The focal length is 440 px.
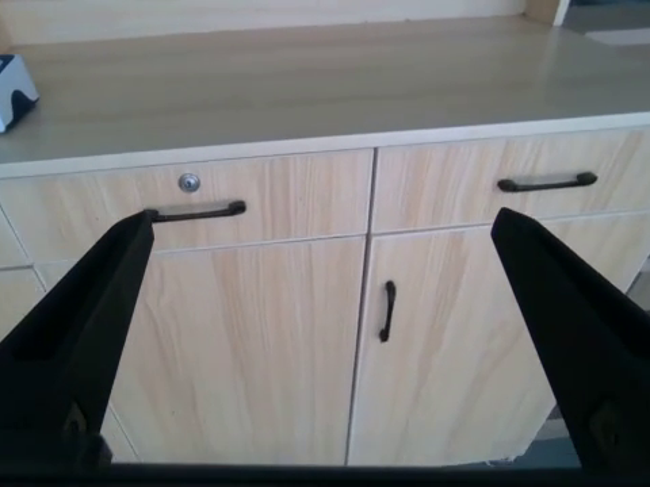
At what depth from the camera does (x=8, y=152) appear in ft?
1.605

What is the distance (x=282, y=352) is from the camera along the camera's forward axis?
0.780 m

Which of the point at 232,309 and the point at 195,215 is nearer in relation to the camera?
the point at 195,215

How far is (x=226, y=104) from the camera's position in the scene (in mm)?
588

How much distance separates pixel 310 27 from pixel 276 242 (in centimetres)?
50.2

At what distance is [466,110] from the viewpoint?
58.7 centimetres

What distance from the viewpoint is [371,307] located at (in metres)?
0.744

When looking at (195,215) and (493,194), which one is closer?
(195,215)

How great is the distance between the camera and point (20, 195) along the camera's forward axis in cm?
49.2

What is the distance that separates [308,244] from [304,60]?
0.319m

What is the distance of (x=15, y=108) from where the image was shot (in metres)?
0.542

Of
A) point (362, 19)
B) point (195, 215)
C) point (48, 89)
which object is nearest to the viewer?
point (195, 215)

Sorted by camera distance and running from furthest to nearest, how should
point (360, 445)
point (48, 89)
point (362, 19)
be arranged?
point (360, 445)
point (362, 19)
point (48, 89)

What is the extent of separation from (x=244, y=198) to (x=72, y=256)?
240 mm

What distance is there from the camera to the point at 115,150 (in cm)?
49.0

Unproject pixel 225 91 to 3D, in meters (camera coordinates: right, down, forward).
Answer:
(-0.141, -0.216, 0.625)

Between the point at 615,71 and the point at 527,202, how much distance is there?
0.263 meters

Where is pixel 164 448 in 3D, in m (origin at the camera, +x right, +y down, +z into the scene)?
(-0.346, 0.444, 0.936)

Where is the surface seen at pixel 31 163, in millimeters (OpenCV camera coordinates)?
(-325, -89, 471)

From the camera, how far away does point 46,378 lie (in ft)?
0.218

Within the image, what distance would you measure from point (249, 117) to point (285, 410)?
0.607m

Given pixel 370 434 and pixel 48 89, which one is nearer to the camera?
pixel 48 89

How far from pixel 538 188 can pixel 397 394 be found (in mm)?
523
